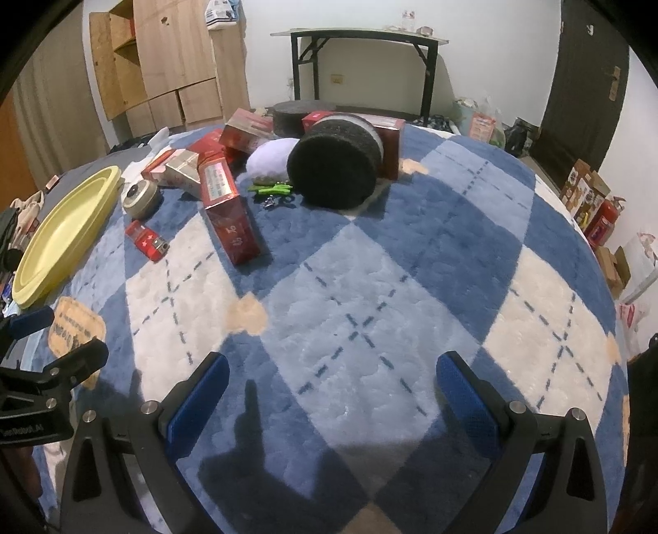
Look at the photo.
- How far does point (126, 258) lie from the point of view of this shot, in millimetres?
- ~216mm
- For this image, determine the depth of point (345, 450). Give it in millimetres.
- ~114mm
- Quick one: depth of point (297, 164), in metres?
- ~0.184m
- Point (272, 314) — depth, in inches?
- ~6.5in
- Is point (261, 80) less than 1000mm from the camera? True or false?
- false
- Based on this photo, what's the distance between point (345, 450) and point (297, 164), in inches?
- ~7.7in
